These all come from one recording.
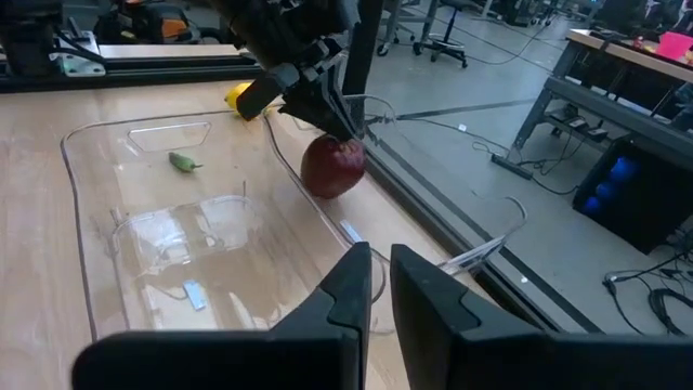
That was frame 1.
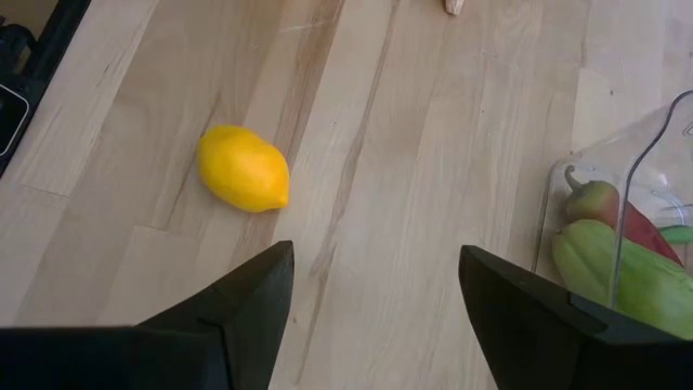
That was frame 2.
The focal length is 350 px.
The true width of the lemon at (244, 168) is 56 mm.
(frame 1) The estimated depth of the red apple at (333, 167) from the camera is 392 mm.
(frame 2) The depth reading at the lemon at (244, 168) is 219 mm.
